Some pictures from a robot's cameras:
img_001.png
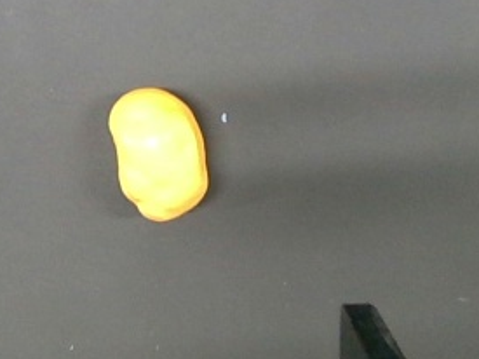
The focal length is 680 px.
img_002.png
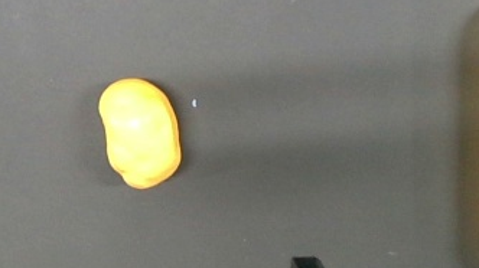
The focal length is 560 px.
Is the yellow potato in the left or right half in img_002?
left
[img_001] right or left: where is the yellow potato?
left
